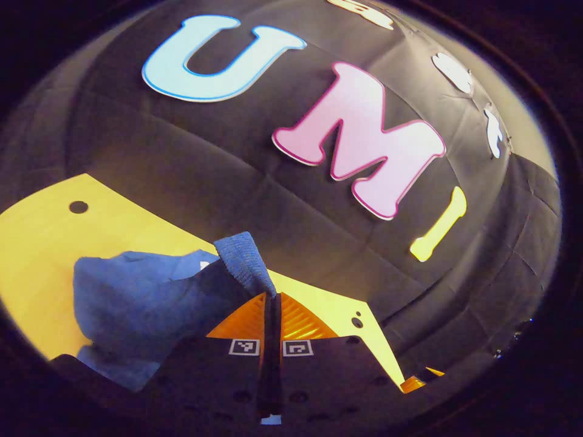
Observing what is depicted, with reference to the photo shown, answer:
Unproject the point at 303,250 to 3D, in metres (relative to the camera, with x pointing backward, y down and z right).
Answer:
(-0.495, 0.093, 0.033)

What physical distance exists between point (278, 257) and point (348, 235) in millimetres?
194

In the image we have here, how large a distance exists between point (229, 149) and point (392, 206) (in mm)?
391

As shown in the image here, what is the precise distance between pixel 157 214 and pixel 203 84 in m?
0.374

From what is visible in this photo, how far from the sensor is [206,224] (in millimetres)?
456

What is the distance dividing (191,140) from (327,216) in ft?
1.144

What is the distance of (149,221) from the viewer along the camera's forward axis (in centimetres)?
40.3

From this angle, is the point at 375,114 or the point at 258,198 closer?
the point at 375,114

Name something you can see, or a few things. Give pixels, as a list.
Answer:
- sleeve cuff (245,261)

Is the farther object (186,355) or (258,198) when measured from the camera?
(258,198)

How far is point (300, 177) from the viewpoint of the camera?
0.400 m

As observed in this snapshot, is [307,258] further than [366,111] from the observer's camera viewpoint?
Yes

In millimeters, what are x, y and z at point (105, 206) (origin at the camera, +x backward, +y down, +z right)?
(-329, -40, -475)

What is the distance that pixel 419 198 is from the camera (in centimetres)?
40.4

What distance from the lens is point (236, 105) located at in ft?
0.993

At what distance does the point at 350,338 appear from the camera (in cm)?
6.7

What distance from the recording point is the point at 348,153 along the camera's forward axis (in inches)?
14.11

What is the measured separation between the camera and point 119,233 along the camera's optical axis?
1.010 feet
